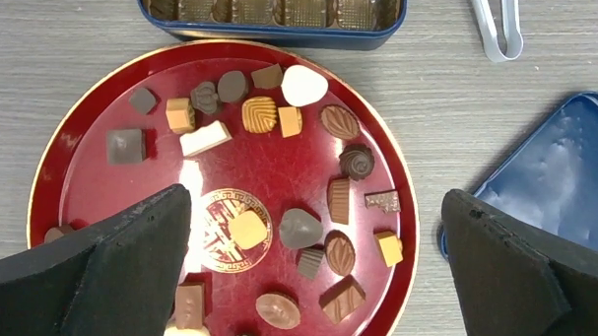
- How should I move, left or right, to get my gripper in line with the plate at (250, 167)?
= left
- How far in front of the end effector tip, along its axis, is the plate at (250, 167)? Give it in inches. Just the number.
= 5.1
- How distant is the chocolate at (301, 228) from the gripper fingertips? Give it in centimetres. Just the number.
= 18.6
